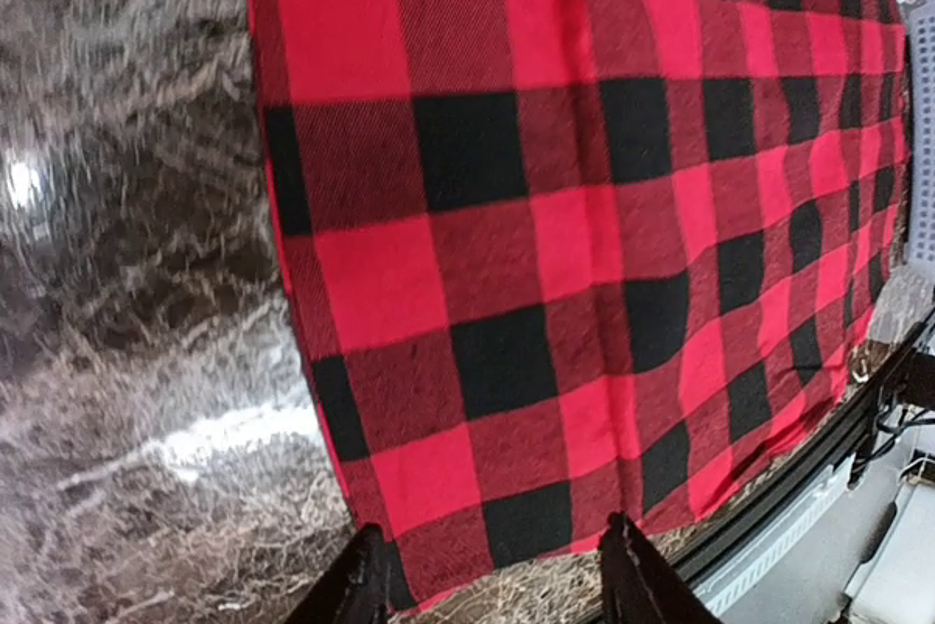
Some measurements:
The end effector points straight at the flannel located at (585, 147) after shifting 0.035 m right and 0.047 m up.
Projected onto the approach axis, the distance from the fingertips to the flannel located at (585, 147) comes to 0.134 m.
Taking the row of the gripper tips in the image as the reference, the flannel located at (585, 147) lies above it.
